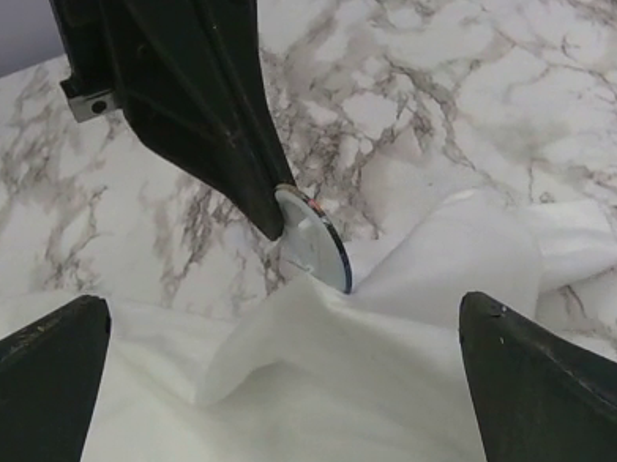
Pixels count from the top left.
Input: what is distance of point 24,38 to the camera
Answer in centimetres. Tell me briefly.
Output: From where the picture was taken, point 24,38 is about 70.1 centimetres away.
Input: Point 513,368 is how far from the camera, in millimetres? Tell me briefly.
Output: Point 513,368 has a depth from the camera of 110 millimetres.
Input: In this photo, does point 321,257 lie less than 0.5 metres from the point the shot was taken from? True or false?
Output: true
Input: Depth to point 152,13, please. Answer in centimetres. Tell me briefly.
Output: The camera is separated from point 152,13 by 19.1 centimetres.
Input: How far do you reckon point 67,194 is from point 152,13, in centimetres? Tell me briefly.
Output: A straight line from point 67,194 to point 152,13 would be 38.5 centimetres long.
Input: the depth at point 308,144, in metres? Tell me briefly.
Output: From the lens, point 308,144 is about 0.497 metres away.
